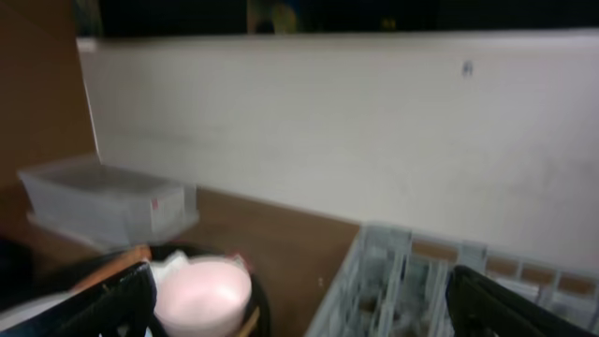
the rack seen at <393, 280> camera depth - 39.8 cm
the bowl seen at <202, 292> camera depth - 42.3 cm
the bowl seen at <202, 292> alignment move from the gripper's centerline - left by 13.3 cm, down by 26.4 cm
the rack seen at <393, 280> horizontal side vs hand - right
